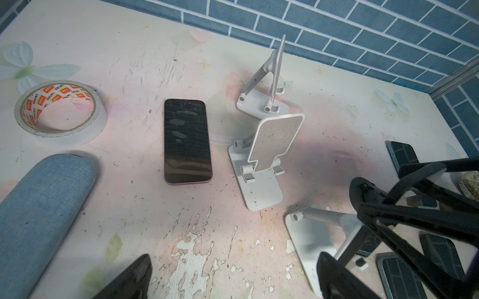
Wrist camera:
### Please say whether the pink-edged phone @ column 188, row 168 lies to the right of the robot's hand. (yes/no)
no

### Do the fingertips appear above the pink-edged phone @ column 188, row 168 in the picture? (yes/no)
No.

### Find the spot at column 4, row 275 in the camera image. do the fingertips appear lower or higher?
In the camera image, the fingertips appear higher than the spot at column 4, row 275.

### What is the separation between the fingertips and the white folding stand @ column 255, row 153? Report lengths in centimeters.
It's 15.1 centimeters.

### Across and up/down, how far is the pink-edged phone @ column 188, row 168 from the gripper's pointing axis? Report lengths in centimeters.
You'd move 6.6 centimeters to the left and 3.6 centimeters down.

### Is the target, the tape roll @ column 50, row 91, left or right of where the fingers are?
Left, that's it.

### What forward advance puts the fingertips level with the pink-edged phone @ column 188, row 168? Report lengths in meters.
The pink-edged phone @ column 188, row 168: 0.168 meters.

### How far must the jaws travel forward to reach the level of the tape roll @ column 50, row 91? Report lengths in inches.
8.1 inches along the approach axis.

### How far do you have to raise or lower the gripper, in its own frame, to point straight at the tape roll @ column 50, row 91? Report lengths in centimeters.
The TCP, moving up or down in the gripper's frame to center on the tape roll @ column 50, row 91, needs to go 6.6 centimeters up.

